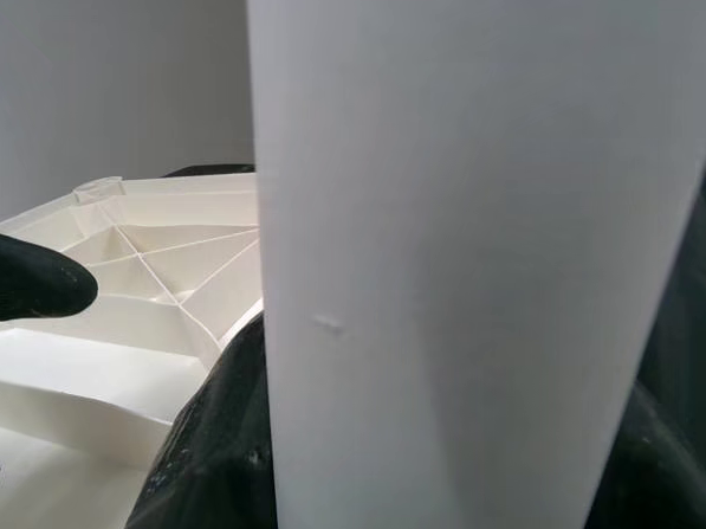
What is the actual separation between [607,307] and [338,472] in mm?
36

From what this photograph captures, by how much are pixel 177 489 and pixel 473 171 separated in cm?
4.8

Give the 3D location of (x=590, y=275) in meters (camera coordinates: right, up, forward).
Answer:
(0.025, -0.001, 0.049)

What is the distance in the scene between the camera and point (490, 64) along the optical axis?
0.04m

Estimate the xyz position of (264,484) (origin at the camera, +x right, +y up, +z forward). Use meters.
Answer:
(-0.011, -0.027, 0.058)

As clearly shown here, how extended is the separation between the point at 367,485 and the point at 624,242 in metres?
0.04

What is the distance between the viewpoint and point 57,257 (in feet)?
0.47

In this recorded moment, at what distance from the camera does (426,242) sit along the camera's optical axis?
0.157 feet

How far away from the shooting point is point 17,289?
0.13 meters

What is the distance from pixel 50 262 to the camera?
139 millimetres

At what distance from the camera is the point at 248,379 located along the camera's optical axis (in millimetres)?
65

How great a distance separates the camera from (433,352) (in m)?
0.05

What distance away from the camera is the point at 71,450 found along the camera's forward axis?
206mm

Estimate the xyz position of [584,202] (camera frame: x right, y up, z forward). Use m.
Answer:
(0.023, 0.006, 0.046)

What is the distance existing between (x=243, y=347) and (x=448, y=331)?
1.28 inches

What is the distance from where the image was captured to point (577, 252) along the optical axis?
0.157 feet
